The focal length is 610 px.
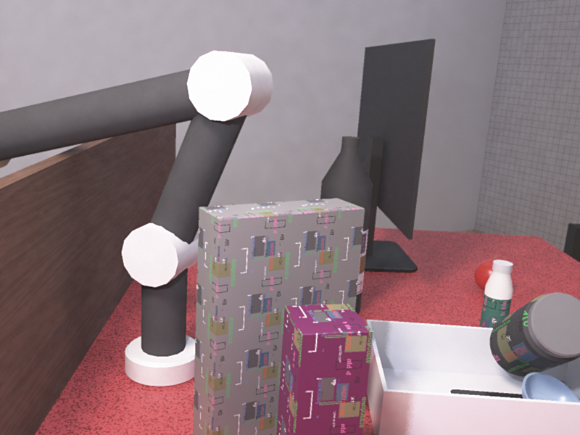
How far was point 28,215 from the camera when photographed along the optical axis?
0.63 m

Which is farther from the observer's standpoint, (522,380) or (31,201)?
(522,380)

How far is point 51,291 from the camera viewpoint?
28.18 inches

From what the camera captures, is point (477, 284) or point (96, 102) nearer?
point (96, 102)

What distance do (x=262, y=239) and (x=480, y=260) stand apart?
0.97 metres

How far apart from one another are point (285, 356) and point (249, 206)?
0.528 feet

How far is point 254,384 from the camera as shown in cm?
66.2

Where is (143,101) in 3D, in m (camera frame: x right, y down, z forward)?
(-0.173, -0.137, 0.720)

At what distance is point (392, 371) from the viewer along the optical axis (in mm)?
881

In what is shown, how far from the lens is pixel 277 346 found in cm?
66.6

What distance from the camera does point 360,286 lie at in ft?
3.53

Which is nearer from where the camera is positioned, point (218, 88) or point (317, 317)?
point (317, 317)

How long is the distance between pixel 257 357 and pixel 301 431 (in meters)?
0.11

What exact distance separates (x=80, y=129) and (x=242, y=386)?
361 millimetres

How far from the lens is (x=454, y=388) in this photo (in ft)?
2.77

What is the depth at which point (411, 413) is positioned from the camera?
2.262ft

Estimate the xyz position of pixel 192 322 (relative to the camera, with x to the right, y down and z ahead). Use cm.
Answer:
(-16.1, 17.4, 100.7)
